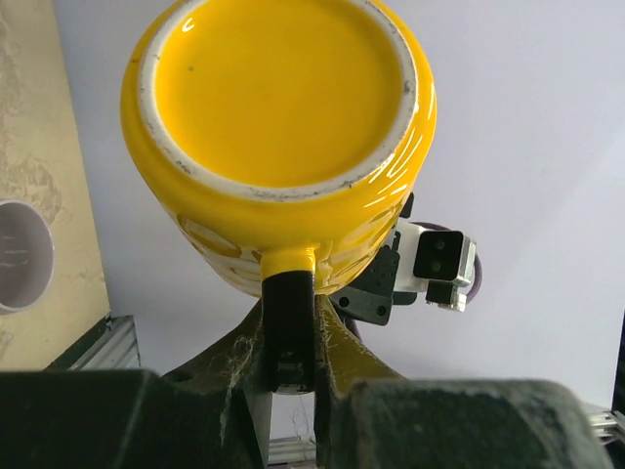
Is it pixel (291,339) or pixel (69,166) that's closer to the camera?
Going with pixel (291,339).
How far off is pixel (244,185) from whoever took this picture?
Estimated at 8.6 centimetres.
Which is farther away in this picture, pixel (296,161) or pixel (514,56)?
Looks like pixel (514,56).
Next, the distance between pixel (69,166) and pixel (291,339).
~56.6 centimetres
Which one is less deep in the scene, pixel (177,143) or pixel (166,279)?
Pixel (177,143) is in front.
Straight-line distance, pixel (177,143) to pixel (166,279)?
About 62.3 centimetres.
